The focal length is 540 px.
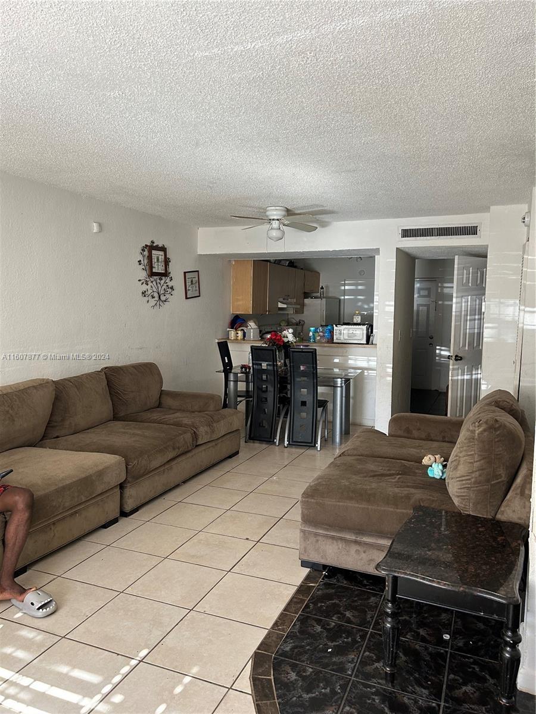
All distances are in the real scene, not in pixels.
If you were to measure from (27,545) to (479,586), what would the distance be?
7.60 ft

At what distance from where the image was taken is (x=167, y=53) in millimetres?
2164

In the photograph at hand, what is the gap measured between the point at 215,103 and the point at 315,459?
3.53 meters

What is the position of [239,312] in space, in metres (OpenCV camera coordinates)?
(-0.39, -0.62, 7.45)

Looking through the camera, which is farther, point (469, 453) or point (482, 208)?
point (482, 208)

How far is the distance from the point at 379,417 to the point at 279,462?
5.30 ft

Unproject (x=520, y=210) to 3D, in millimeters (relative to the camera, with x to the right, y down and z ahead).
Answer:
(2382, -1378, 5129)

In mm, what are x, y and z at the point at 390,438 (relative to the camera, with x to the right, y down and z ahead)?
(926, 616, 4098)

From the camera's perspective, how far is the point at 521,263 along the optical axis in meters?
5.11

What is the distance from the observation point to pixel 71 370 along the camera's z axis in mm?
4844

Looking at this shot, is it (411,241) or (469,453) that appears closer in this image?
(469,453)

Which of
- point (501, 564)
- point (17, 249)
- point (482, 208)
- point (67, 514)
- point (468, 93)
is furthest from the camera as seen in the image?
point (482, 208)

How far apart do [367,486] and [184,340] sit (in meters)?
4.02

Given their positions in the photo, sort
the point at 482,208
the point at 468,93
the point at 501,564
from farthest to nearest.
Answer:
1. the point at 482,208
2. the point at 468,93
3. the point at 501,564

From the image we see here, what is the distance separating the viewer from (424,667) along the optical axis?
222 cm

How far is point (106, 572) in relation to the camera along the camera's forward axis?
3008 millimetres

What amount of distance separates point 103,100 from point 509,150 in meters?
2.43

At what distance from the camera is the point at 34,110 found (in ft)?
9.28

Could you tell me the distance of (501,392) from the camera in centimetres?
358

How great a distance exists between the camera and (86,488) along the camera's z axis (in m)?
3.30

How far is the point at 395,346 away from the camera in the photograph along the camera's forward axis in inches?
249

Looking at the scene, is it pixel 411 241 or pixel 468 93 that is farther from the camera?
pixel 411 241

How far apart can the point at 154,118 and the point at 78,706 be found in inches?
107
